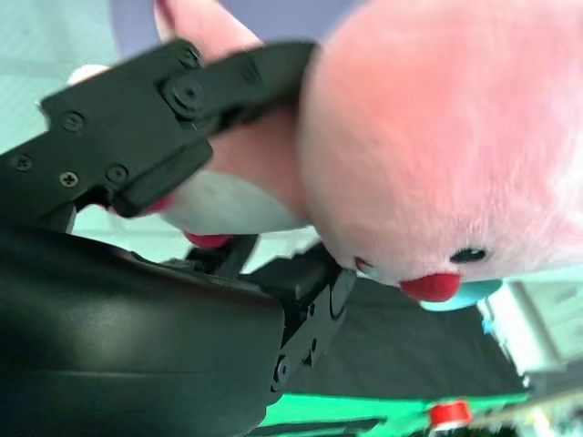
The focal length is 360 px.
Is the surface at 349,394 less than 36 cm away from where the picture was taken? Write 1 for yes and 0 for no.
0
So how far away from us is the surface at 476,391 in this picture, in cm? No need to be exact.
Roughly 84 cm from the viewpoint.
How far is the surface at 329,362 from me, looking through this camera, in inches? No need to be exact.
The surface at 329,362 sits about 29 in away.
